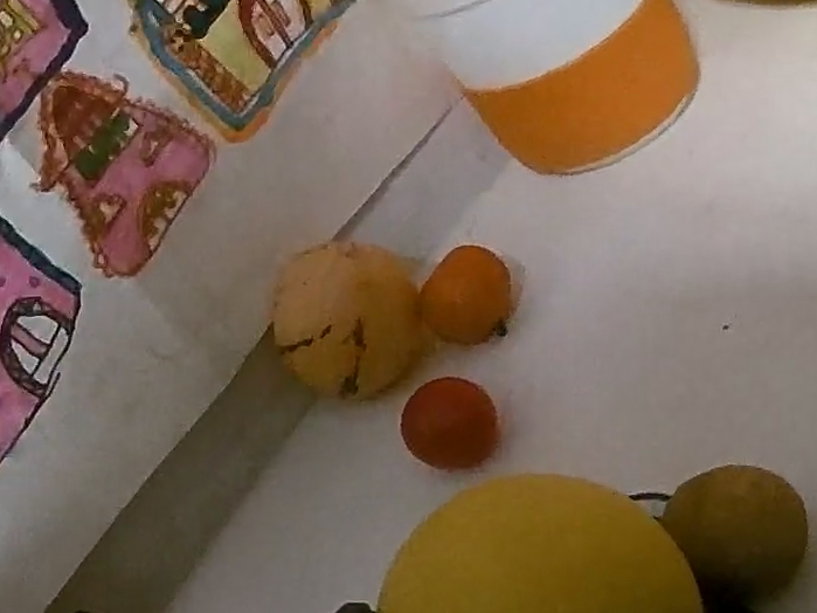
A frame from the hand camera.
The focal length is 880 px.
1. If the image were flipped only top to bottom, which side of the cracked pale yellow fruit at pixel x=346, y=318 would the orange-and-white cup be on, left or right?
right
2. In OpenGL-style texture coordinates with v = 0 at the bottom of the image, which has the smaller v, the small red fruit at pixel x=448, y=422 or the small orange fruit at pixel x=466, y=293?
the small red fruit
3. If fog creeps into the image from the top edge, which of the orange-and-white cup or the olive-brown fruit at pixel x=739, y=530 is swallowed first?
the orange-and-white cup
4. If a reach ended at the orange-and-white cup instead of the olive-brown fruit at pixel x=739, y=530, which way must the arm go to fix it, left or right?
right
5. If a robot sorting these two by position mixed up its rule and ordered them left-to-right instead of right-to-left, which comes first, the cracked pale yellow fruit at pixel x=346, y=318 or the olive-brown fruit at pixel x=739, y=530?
the cracked pale yellow fruit
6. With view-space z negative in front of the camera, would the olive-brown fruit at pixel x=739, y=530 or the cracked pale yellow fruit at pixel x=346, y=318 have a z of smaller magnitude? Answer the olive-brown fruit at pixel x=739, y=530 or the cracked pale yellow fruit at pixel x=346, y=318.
the olive-brown fruit
